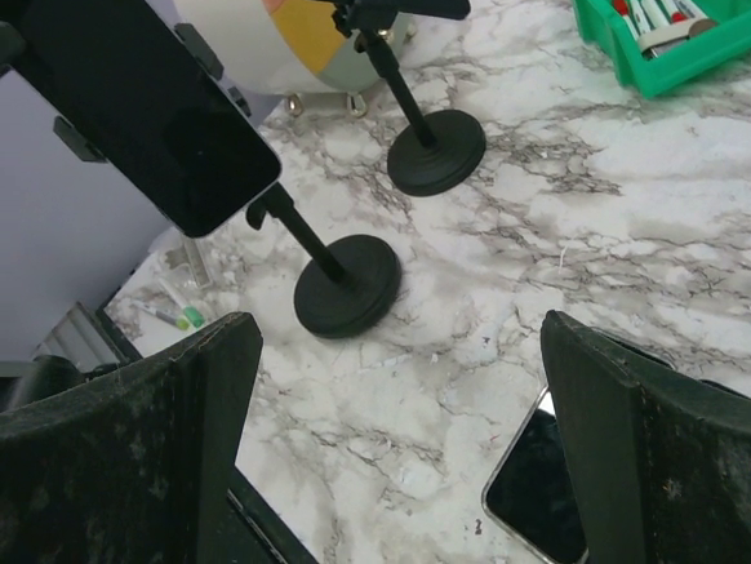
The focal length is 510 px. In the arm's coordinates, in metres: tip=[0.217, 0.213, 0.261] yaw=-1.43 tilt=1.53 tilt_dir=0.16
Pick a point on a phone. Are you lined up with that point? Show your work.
Phone: at (101, 57)
Where the gripper would land if lowered straight down: (567, 496)
Gap right in the picture ≈ -0.139 m
Gap up in the picture ≈ 0.155 m
Picture right, in the arm's axes = (cos(yaw), sin(yaw)) = (cos(-1.43), sin(-1.43)) = (0.140, -0.990)
Picture up, in the arm's axes = (-sin(yaw), cos(yaw)) = (0.990, 0.140)
Move = gap right * picture right + gap up * picture up = -0.139 * (0.140, -0.990) + 0.155 * (0.990, 0.140) = (0.134, 0.159) m
Goal = tip + move = (0.217, 0.213) + (0.134, 0.159) = (0.351, 0.372) m
Length of the move = sqrt(0.134^2 + 0.159^2) = 0.208 m
Lined up (within 0.02 m)? 0.208 >= 0.02, so no
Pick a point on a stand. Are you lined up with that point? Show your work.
Stand: at (349, 285)
Where the gripper would land if lowered straight down: (567, 496)
Gap right in the picture ≈ -0.162 m
Gap up in the picture ≈ 0.193 m
Picture right, in the arm's axes = (cos(yaw), sin(yaw)) = (cos(-1.43), sin(-1.43)) = (0.140, -0.990)
Picture up, in the arm's axes = (-sin(yaw), cos(yaw)) = (0.990, 0.140)
Move = gap right * picture right + gap up * picture up = -0.162 * (0.140, -0.990) + 0.193 * (0.990, 0.140) = (0.168, 0.187) m
Goal = tip + move = (0.217, 0.213) + (0.168, 0.187) = (0.385, 0.400) m
Length of the move = sqrt(0.168^2 + 0.187^2) = 0.251 m
Lined up (within 0.02 m)? 0.251 >= 0.02, so no
